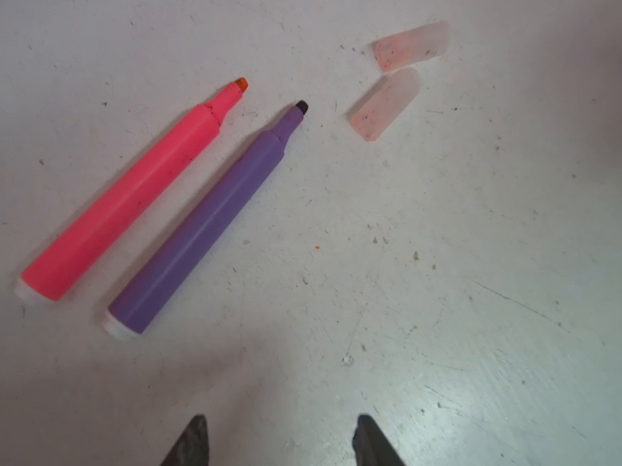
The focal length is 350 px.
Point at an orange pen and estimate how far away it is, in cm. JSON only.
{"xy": [47, 279], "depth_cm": 12.3}
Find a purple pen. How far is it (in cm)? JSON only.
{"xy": [153, 285], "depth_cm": 12.9}
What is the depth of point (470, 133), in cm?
17.9
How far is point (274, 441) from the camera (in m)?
0.134
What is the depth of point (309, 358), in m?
0.142
